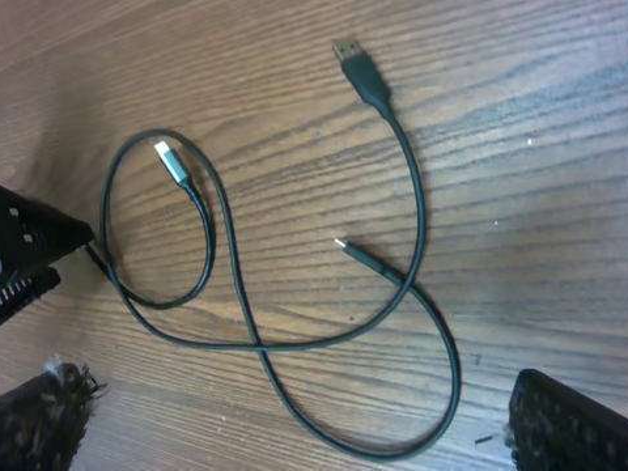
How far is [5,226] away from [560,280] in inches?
12.06

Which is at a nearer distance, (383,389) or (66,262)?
(383,389)

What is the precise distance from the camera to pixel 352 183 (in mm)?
236

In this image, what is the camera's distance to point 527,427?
0.293ft

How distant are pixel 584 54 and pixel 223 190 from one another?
206 millimetres

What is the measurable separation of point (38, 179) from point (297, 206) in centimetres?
27.4

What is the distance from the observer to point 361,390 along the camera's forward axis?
0.808 feet

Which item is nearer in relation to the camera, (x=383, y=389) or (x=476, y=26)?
(x=476, y=26)

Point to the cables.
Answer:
(261,346)

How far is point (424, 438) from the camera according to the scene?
23.1cm

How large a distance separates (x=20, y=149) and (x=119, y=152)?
0.472ft

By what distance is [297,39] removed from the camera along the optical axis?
0.243 m

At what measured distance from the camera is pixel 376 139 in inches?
8.93

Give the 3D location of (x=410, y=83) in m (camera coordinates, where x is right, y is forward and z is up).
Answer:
(0.049, 0.216, 0.077)

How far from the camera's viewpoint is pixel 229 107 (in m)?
0.271

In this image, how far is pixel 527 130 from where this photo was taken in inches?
7.61

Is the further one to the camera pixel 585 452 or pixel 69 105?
pixel 69 105

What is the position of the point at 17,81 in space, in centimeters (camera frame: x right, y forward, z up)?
(-27.2, 38.1, 14.1)
